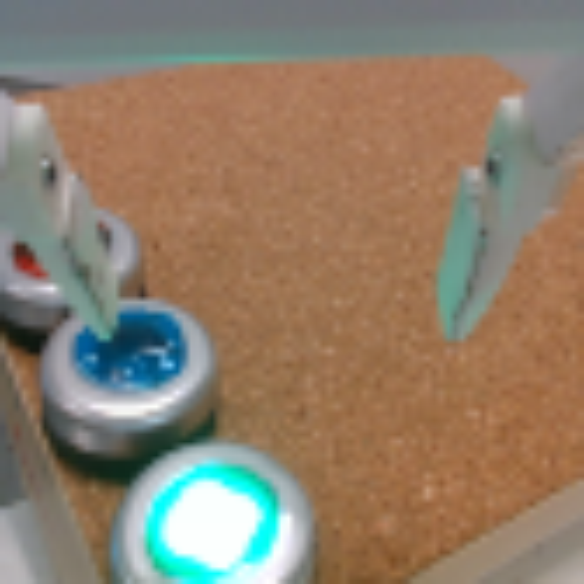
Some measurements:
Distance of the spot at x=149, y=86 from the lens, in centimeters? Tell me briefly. Somewhere near 51.7 centimetres.
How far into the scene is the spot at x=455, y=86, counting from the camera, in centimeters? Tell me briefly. Approximately 54.1 centimetres.
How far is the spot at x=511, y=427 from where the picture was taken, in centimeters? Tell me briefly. The camera is 32.1 centimetres from the spot at x=511, y=427.
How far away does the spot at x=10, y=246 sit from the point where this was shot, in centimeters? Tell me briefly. Around 32.5 centimetres.
